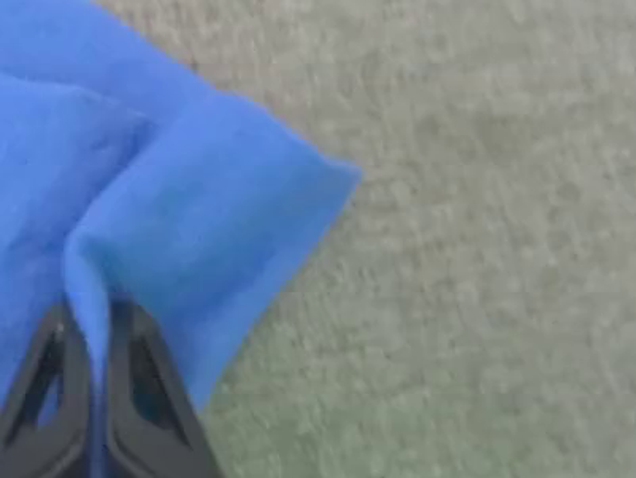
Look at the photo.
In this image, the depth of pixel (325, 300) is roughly 0.116 m.
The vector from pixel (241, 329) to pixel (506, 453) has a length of 0.041 m.
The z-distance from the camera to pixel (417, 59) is 0.133 m.
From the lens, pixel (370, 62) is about 0.130 m away.
